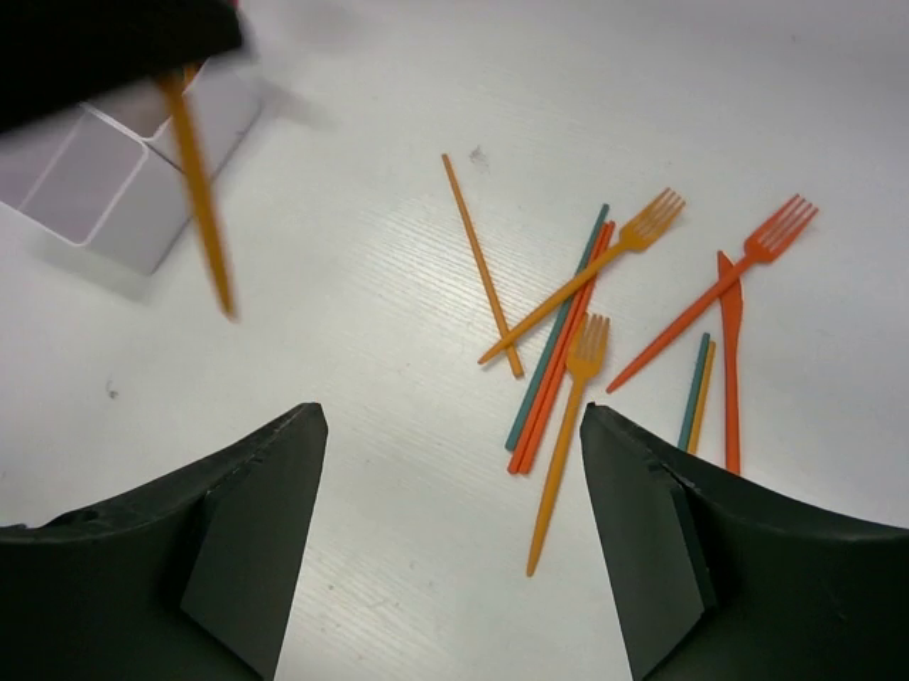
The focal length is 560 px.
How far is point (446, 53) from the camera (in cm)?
46.5
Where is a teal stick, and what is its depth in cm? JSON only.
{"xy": [604, 212], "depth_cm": 39.9}
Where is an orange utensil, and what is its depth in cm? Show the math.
Location: (784, 226)
Edges: (645, 365), (809, 201)
Span in pixels = √((809 - 645)² + (365 - 201)²) = 232 px
Physical span ≈ 15.6 cm
Distance = focal length · physical span / span in pixels = 560 · 15.6 / 232 = 37.7 cm
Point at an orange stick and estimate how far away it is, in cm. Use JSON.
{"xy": [521, 460], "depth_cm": 37.1}
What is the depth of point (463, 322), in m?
0.405
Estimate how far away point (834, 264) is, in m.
0.357
